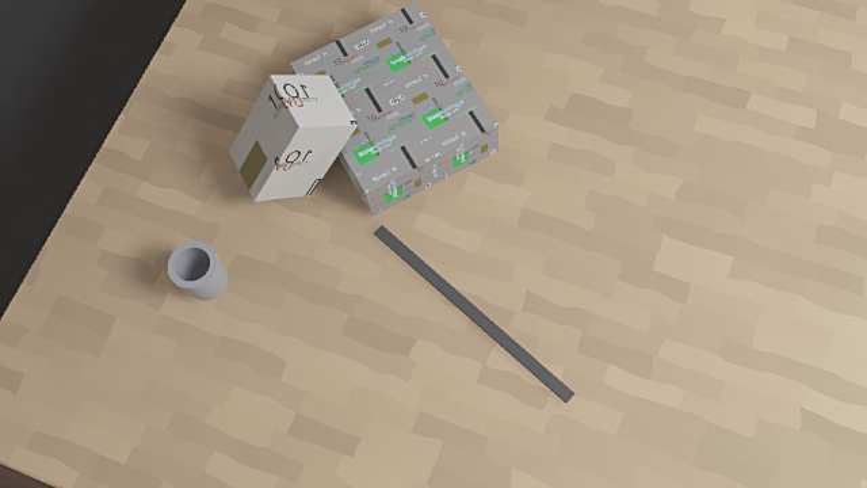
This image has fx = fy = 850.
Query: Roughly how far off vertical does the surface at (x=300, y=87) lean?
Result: Approximately 51°
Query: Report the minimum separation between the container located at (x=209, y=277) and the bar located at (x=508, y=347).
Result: Approximately 107 mm
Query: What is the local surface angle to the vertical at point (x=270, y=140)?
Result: Approximately 39°
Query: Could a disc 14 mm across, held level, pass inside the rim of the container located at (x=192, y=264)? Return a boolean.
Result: True
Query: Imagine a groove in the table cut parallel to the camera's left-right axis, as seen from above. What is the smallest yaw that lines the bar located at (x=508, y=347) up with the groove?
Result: Approximately 43°
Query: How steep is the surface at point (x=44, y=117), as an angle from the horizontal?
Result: Approximately 90°
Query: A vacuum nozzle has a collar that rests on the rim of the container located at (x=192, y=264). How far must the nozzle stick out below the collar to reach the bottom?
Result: Approximately 31 mm
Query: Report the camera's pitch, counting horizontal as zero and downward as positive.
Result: Approximately 68°
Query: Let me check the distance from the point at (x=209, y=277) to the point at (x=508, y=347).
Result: Approximately 206 mm
